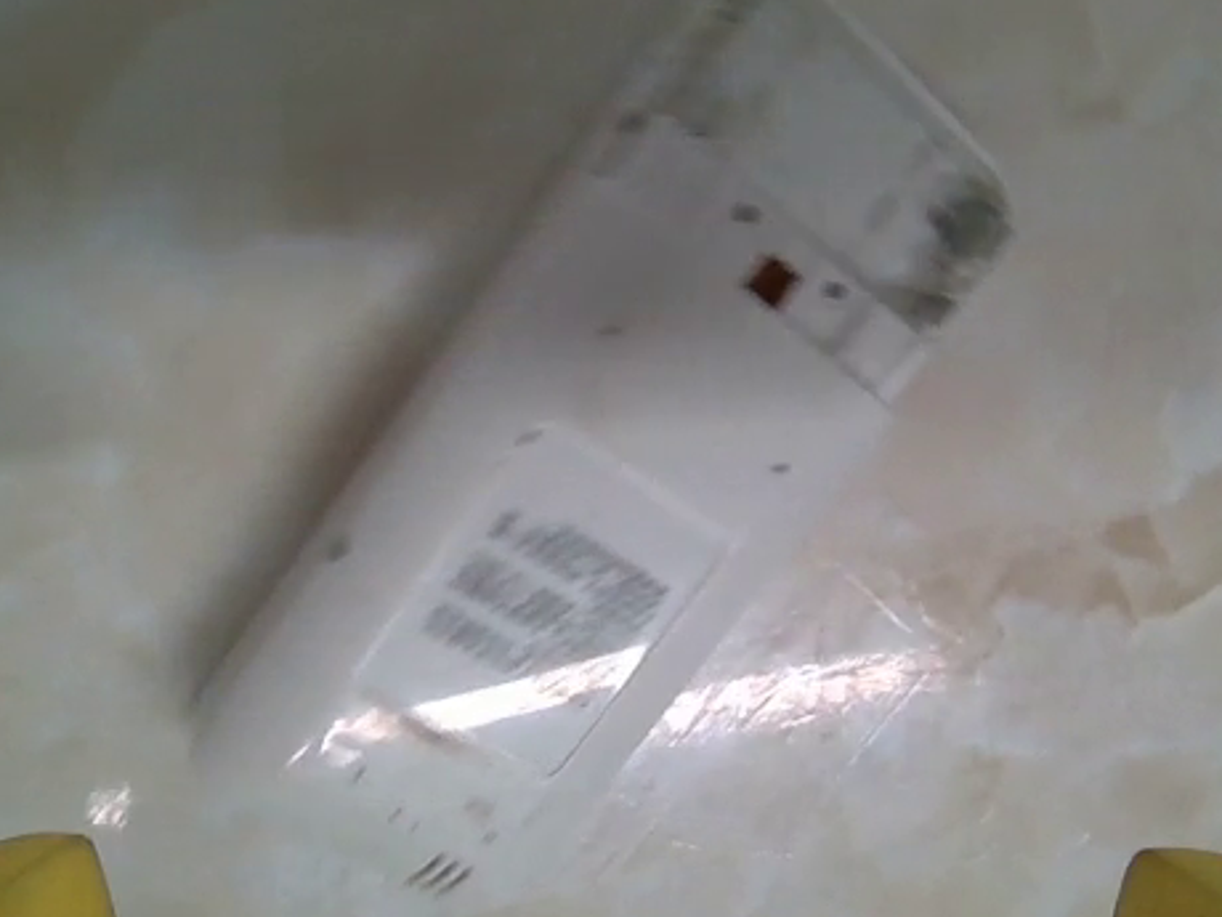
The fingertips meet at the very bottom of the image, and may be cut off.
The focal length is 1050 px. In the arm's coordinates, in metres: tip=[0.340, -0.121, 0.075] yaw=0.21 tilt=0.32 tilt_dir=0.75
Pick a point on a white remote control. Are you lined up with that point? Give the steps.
White remote control: at (599, 509)
Where the gripper would land: (516, 680)
Error right in the image ≈ 0.011 m
Error up in the image ≈ 0.023 m
Image right, in the arm's axes = (cos(yaw), sin(yaw)) = (cos(0.21), sin(0.21)) = (0.978, 0.208)
Image up, in the arm's axes = (-sin(yaw), cos(yaw)) = (-0.208, 0.978)
Move = error right × image right + error up × image up = 0.011 × (0.978, 0.208) + 0.023 × (-0.208, 0.978) = (0.006, 0.025) m
Target = tip + move = (0.340, -0.121) + (0.006, 0.025) = (0.346, -0.096) m
Length of the move = √(0.006² + 0.025²) = 0.026 m
Lined up (within 0.02 m)? 0.026 ≥ 0.02, so no
